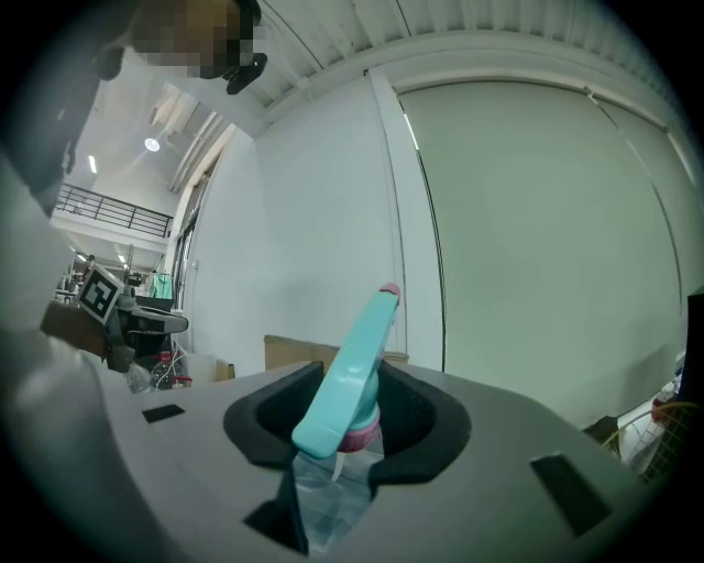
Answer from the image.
Question: Please compare the surface at (473,244) and the surface at (447,384) and say which is nearer to the camera.
Answer: the surface at (447,384)

Question: How much distance lies between the surface at (276,205) and the surface at (443,177), point to point?
Answer: 81.2 cm

Question: is the camera less than 100 cm away from the surface at (443,177)
Reply YES or NO.
Answer: YES

Question: what is distance of the surface at (336,308) to the camera
Answer: 56.9 cm

Question: From where this photo was taken, how far away is the surface at (276,205)?
Answer: 82.2 cm

